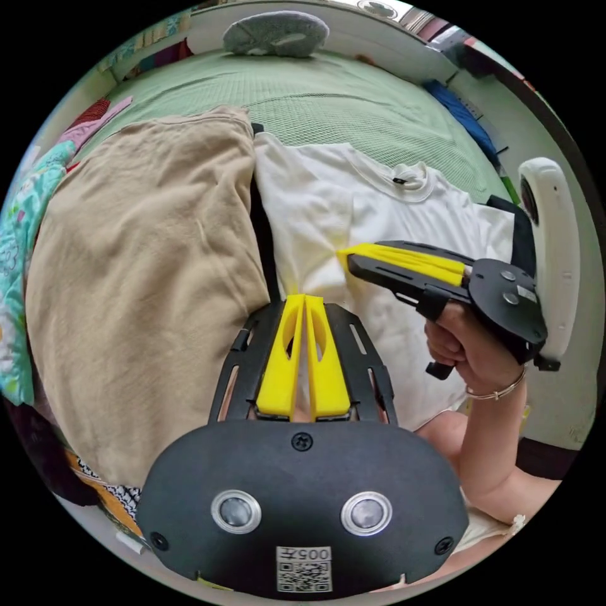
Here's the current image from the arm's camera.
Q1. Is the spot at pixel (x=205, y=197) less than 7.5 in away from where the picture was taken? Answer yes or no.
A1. yes

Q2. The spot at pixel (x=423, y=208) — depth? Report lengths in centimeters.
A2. I'd say 28.1 cm.

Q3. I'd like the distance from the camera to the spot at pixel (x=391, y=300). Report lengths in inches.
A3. Around 10.2 in.

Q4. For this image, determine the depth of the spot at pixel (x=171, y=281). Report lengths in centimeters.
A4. I'd estimate 11.9 cm.

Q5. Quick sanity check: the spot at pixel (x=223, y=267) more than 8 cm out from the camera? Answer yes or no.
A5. yes

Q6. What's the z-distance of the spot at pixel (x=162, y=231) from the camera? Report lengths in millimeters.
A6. 114 mm from the camera.

